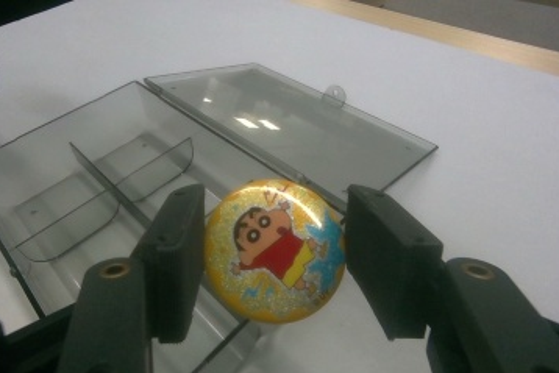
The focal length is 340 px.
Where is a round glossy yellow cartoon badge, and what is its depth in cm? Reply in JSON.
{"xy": [275, 258], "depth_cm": 8.6}
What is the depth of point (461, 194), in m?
0.219
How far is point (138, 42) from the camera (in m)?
0.382
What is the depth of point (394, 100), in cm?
29.0
